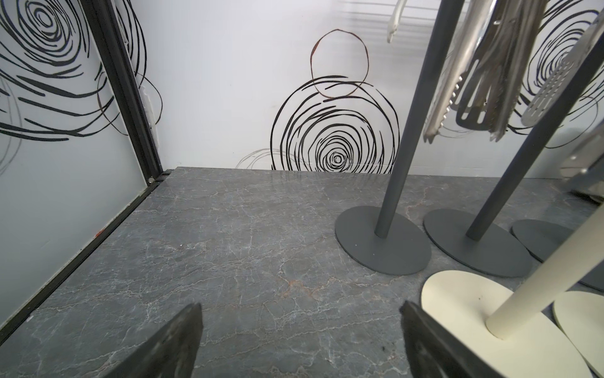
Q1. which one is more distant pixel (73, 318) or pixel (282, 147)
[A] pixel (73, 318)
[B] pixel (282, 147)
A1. B

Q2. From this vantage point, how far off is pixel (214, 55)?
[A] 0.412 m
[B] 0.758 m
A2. A

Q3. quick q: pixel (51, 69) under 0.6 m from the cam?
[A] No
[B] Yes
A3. B

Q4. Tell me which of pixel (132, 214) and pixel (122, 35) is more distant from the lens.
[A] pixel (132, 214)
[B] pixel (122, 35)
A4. B

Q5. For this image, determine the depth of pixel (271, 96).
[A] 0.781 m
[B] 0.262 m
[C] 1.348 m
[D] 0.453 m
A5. D

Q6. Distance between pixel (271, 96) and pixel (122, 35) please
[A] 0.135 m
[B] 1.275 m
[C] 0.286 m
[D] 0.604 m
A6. C

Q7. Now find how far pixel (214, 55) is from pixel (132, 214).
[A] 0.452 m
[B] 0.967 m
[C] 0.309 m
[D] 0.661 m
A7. C

